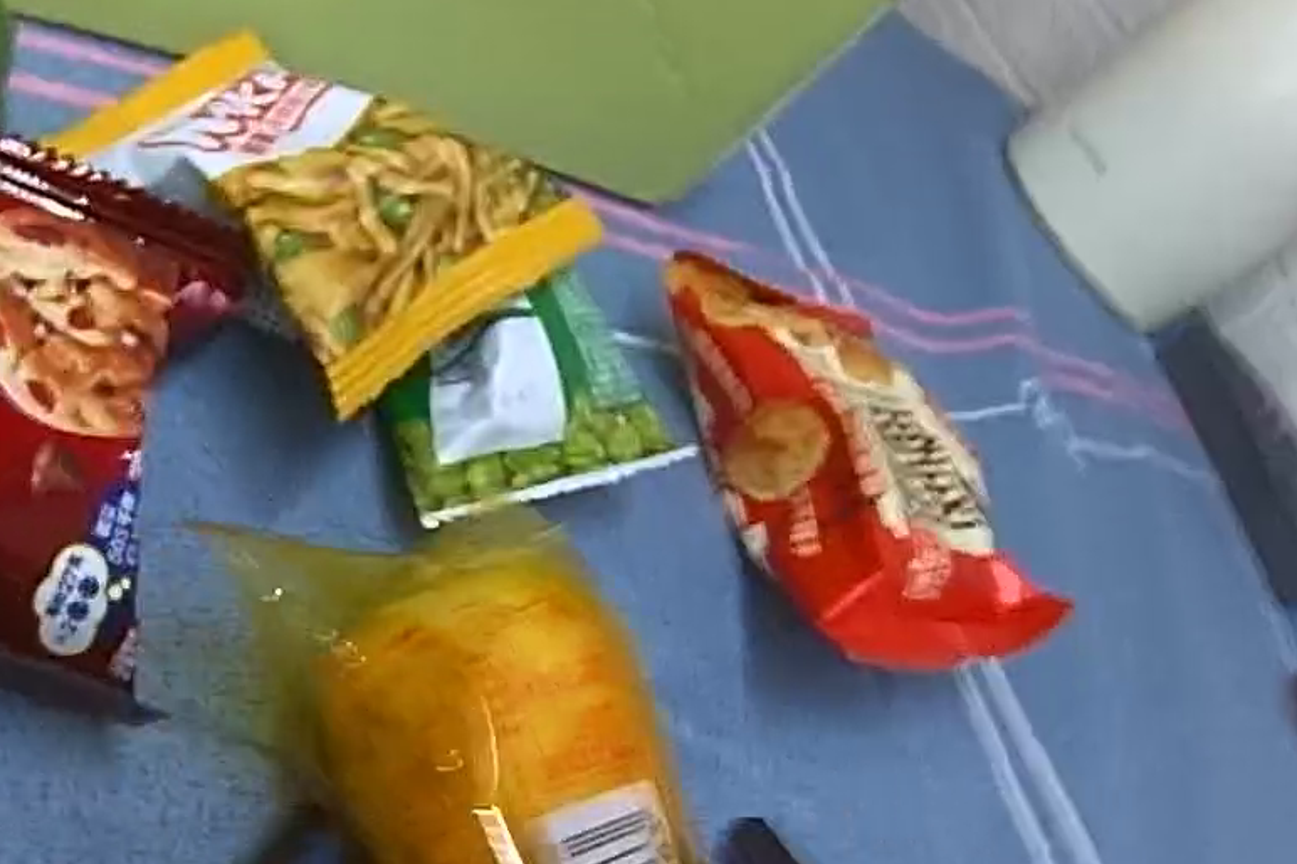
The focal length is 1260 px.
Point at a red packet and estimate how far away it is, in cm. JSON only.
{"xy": [859, 476], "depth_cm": 24.6}
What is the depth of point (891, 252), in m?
0.416
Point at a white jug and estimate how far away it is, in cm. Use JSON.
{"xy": [1228, 123], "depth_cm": 50.6}
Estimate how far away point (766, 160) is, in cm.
39.0
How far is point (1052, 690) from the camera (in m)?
0.330
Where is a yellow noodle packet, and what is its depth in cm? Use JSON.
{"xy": [388, 224], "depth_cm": 18.4}
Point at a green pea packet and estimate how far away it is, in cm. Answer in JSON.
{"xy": [523, 409], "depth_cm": 20.9}
